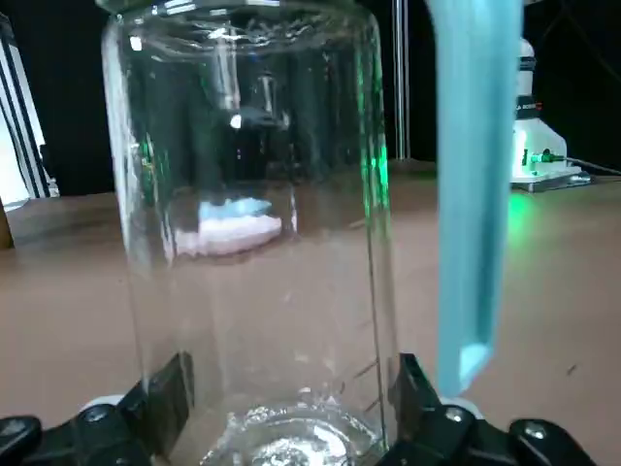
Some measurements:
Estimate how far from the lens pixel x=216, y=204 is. 101 millimetres
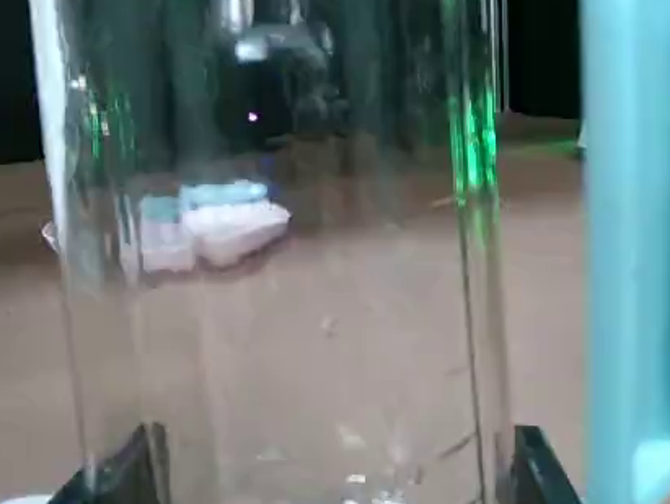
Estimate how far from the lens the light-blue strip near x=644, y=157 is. 86 millimetres
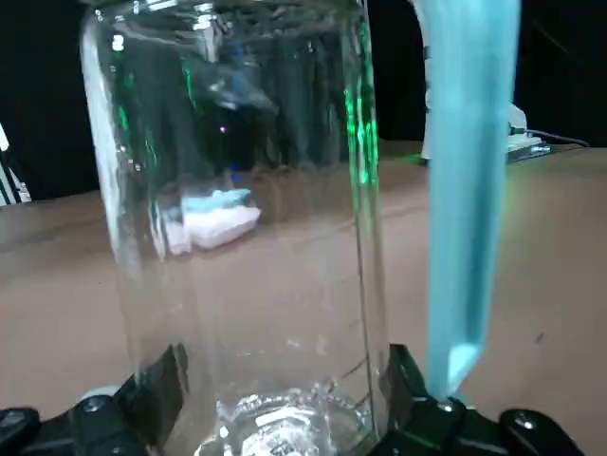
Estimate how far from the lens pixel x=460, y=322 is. 98 millimetres
